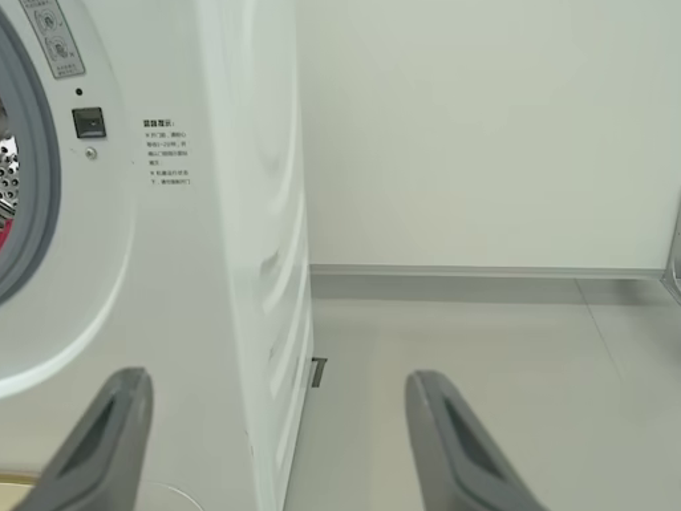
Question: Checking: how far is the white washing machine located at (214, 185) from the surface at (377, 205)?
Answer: 26.3 inches

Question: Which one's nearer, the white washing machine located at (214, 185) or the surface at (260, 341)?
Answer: the white washing machine located at (214, 185)

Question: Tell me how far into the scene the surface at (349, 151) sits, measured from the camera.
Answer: 42.5 inches

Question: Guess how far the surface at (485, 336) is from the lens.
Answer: 43.6 inches

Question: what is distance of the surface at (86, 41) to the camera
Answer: 17.5 inches

